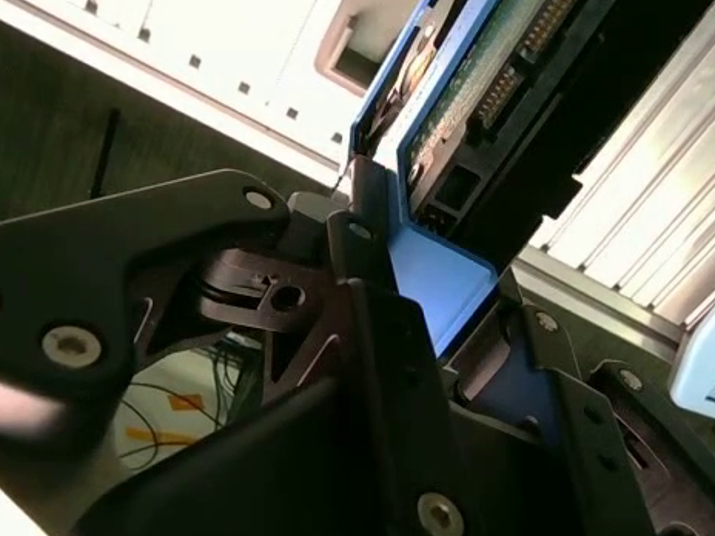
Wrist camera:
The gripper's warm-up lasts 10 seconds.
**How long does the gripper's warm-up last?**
The warm-up lasts 10 seconds.

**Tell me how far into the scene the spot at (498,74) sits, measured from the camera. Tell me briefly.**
0.116 metres.

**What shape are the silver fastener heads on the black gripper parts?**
They are round.

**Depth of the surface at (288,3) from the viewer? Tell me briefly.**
0.429 metres.

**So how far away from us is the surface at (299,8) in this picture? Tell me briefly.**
I'd say 0.430 metres.

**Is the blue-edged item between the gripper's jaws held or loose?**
It looks held between the gripper's jaws.

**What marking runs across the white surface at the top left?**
A row of small dark squares runs across it.

